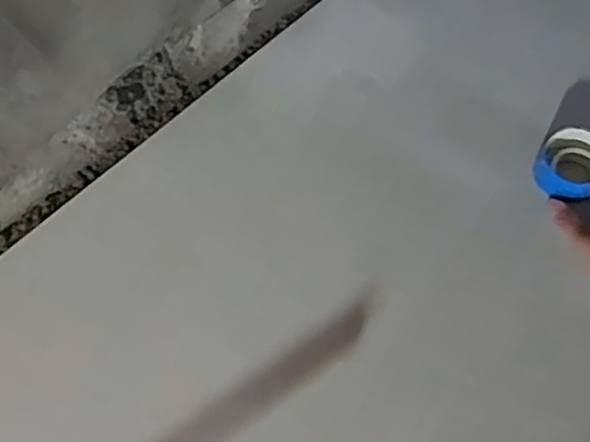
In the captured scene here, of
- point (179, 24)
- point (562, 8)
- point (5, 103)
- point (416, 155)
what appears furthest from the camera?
point (562, 8)

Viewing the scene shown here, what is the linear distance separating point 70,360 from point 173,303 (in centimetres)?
13.6

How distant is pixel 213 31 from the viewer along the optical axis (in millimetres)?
824

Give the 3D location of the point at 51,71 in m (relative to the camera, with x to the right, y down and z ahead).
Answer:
(-0.233, -0.144, 0.672)

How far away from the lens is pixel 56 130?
2.488ft

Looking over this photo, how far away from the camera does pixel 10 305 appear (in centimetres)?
82.6

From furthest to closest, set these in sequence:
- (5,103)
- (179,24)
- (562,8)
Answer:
(562,8) → (179,24) → (5,103)

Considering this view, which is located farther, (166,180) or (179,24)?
(166,180)

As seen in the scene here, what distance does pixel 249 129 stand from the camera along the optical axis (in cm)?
86.9

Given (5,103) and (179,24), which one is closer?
(5,103)

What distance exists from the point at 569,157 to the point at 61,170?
1.924 ft

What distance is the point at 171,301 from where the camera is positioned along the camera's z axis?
2.855 feet

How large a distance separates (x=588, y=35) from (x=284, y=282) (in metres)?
0.59

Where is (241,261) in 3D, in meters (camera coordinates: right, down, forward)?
(-0.068, 0.053, 0.889)

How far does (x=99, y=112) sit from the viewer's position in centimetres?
78.3

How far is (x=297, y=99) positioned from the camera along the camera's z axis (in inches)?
33.43

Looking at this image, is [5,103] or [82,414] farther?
[82,414]

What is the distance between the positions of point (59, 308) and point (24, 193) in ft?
0.49

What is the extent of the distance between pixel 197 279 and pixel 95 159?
7.61 inches

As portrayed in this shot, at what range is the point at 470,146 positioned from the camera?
0.81 m

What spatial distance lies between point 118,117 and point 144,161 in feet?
0.26

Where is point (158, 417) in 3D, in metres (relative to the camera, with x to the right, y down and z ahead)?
(-0.164, 0.237, 0.836)

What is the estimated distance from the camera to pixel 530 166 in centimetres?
80.5
